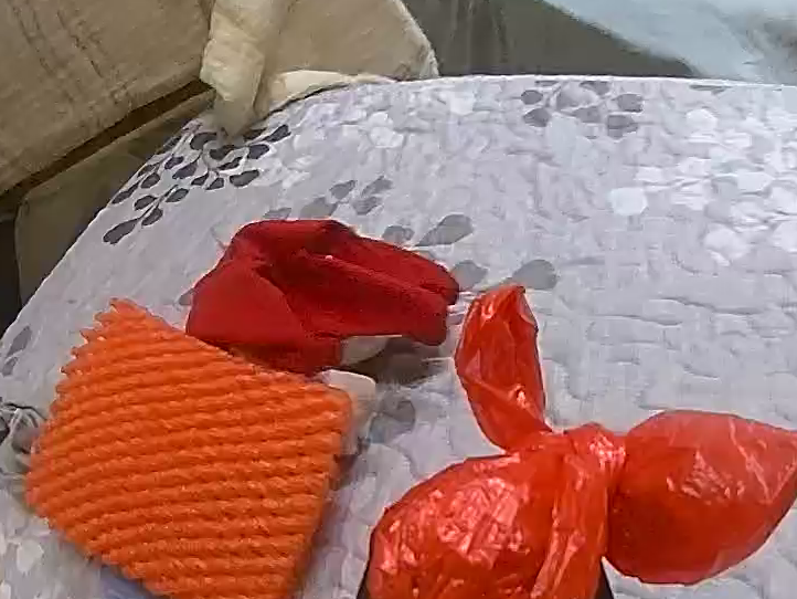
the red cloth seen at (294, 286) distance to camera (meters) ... 0.263
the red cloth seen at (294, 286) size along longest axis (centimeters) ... 9.7
